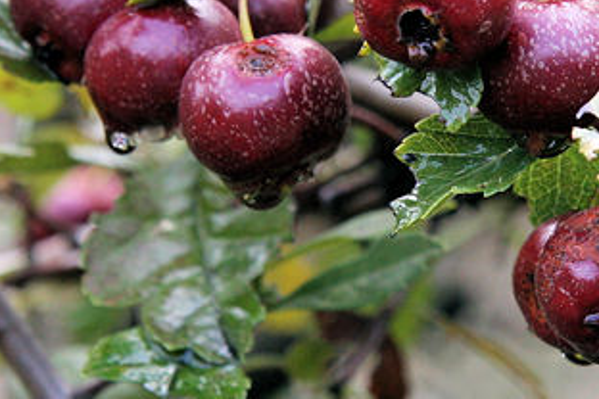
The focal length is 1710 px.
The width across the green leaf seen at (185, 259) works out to 0.9 inches.
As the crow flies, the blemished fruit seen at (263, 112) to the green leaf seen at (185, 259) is 2.2 inches.
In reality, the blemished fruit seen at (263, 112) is 0.6 inches wide.
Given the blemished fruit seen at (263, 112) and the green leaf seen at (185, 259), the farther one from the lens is the green leaf.
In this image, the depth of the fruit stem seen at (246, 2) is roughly 6.6 inches.
